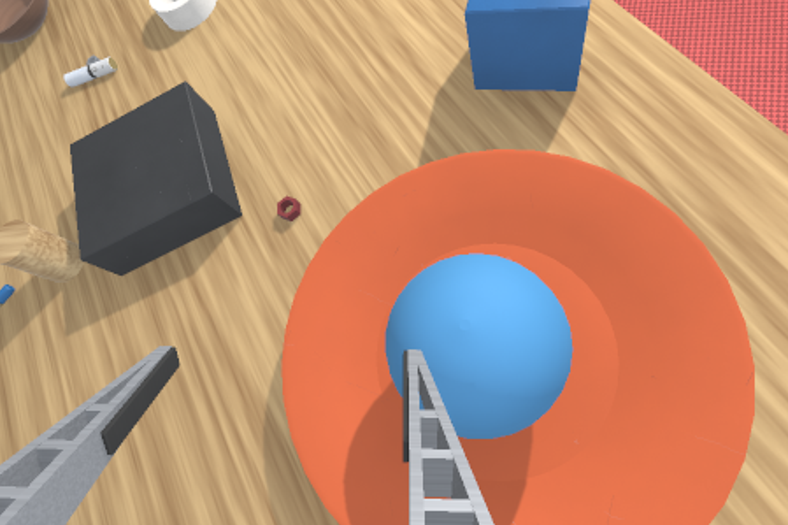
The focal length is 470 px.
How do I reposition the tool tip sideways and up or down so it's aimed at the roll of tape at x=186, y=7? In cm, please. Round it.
left: 14 / up: 12
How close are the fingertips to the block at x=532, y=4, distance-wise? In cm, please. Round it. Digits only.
20
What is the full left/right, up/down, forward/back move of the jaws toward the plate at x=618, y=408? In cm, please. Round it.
right: 13 / down: 6 / forward: 5
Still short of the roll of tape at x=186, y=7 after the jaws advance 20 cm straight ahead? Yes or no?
yes
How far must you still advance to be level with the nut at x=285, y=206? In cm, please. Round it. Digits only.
16
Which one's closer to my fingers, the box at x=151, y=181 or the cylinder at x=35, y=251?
box
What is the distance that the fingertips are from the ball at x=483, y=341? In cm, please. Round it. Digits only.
6
